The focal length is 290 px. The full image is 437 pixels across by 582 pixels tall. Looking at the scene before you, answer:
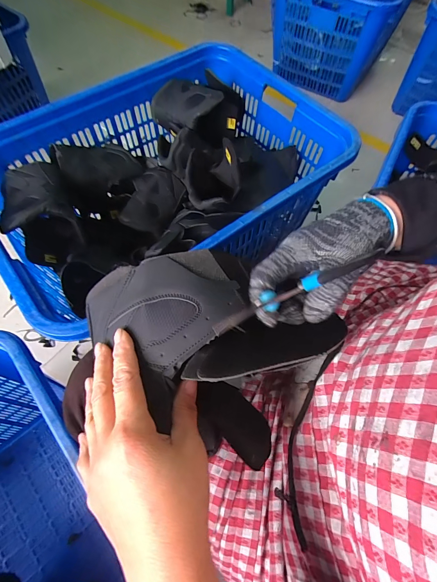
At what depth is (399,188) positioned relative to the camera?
0.895ft

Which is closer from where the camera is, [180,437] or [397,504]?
[397,504]

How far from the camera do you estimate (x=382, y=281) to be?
0.382 metres

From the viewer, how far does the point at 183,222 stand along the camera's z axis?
699 millimetres

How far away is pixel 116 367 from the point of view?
237mm

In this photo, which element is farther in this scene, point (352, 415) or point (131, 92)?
point (131, 92)

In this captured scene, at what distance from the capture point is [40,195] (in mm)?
652

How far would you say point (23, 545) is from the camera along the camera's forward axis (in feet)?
2.204

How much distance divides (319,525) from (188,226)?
589 millimetres

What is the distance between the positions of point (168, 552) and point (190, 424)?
0.248ft

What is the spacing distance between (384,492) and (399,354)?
80 mm

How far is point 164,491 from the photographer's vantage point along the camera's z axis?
0.599 feet

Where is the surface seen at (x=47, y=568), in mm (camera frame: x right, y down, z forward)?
(-375, 609, 642)

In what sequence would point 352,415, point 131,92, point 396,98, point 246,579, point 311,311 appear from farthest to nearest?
point 396,98
point 131,92
point 246,579
point 311,311
point 352,415

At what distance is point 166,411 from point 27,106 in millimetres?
1318

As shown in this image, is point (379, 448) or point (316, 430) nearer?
point (379, 448)

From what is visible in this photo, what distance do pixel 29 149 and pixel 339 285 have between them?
0.875 meters

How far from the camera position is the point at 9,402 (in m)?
0.653

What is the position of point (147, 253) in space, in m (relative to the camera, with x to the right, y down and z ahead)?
(-0.161, -0.085, 0.665)

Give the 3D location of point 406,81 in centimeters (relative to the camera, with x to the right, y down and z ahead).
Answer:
(81.0, -90.5, 126.1)

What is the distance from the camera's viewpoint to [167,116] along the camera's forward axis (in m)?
0.825

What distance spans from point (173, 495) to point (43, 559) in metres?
0.759

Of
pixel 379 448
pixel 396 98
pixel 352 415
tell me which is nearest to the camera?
pixel 379 448
